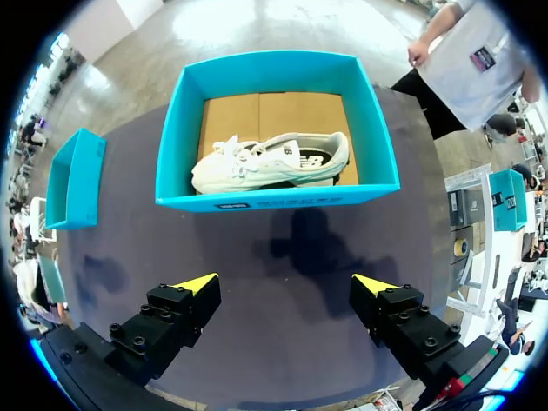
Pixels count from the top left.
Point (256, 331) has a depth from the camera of 34 cm.
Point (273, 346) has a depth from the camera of 33 cm.
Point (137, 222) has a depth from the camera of 38 cm.
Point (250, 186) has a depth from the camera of 30 cm.
